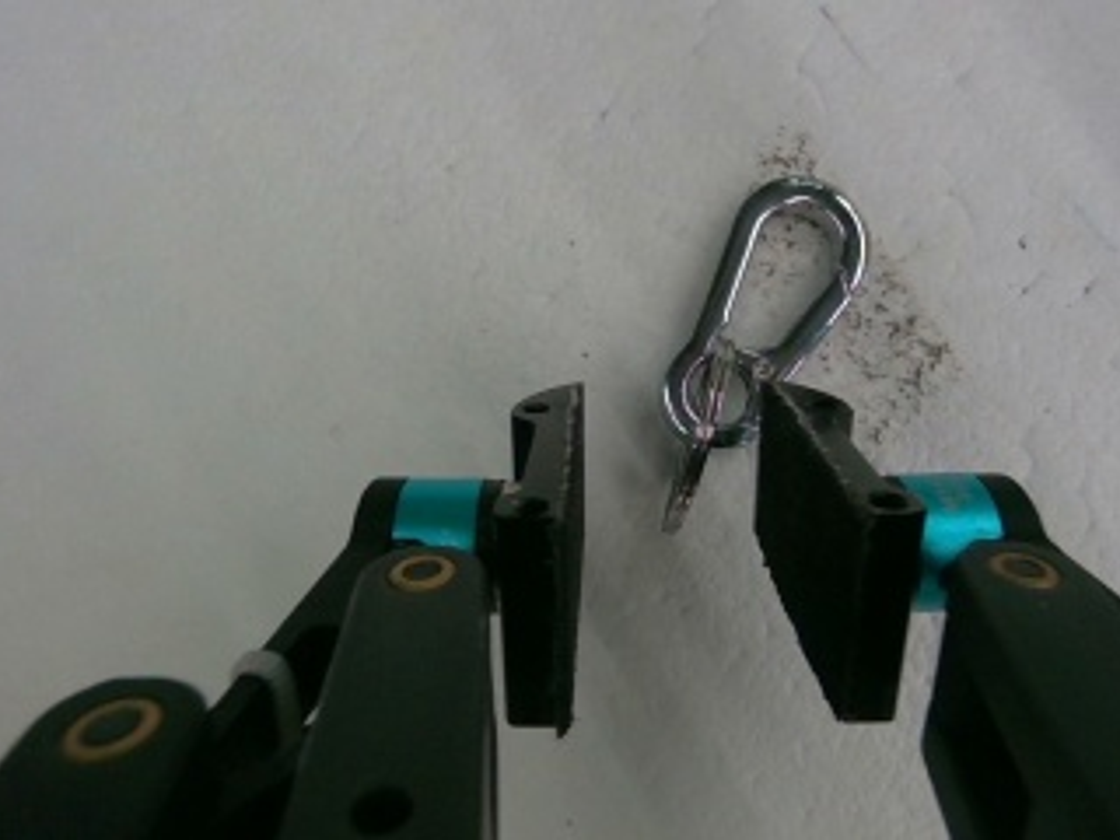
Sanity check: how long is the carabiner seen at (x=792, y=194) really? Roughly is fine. It's about 47 millimeters long.
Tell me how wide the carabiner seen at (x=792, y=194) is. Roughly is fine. I'd say 20 millimeters.
